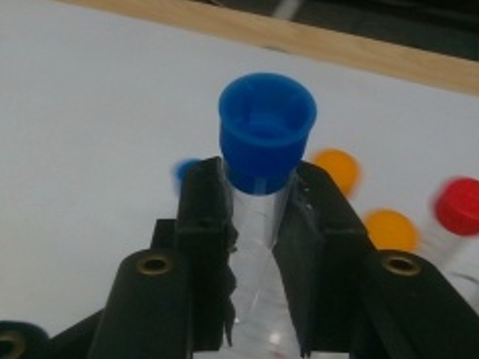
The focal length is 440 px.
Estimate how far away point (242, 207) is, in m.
0.082
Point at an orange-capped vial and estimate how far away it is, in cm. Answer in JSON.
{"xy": [333, 159], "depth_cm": 17.8}
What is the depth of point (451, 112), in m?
0.389
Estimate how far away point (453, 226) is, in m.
0.159
